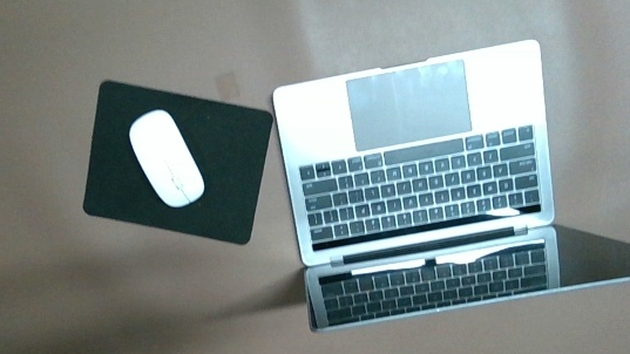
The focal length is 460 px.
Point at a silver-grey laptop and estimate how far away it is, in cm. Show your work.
Location: (415, 158)
Edge pixels: (291, 197), (547, 149)
Apparent size = √((547 − 291)² + (197 − 149)²) = 260 px
Physical size ≈ 29.9 cm
Depth = focal length × physical size ÷ apparent size = 460 × 29.9 ÷ 260 = 52.9 cm
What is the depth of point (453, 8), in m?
0.501
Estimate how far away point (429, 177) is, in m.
0.526
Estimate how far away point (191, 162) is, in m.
0.522
